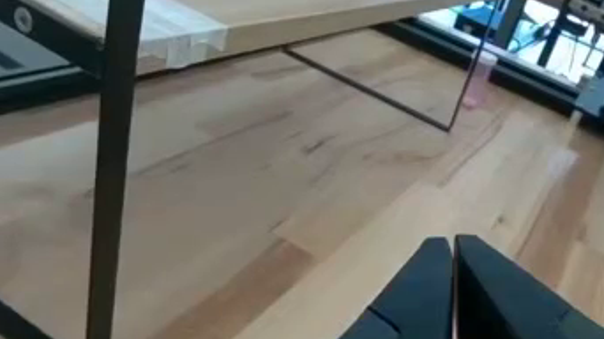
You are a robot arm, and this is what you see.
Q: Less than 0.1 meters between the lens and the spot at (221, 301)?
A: no
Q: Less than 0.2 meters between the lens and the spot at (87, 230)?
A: no
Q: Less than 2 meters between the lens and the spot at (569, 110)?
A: yes
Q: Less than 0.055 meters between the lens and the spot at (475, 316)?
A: no
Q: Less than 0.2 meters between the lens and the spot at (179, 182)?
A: no
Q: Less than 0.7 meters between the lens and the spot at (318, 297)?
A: yes
